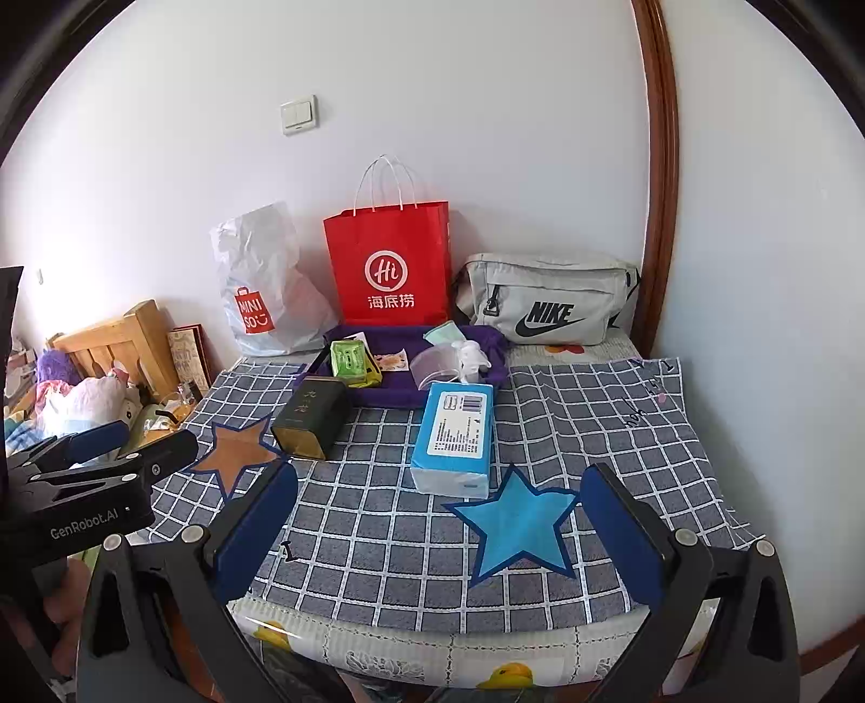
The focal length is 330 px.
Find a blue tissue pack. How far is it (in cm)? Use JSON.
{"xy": [454, 438], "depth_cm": 39.2}
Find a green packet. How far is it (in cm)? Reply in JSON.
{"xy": [346, 352], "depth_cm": 54.9}
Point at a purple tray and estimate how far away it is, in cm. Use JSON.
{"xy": [398, 391], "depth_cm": 50.9}
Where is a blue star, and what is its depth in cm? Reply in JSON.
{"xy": [518, 523], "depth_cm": 34.2}
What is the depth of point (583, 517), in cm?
33.6
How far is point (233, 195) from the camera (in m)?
0.63
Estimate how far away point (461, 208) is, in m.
0.66
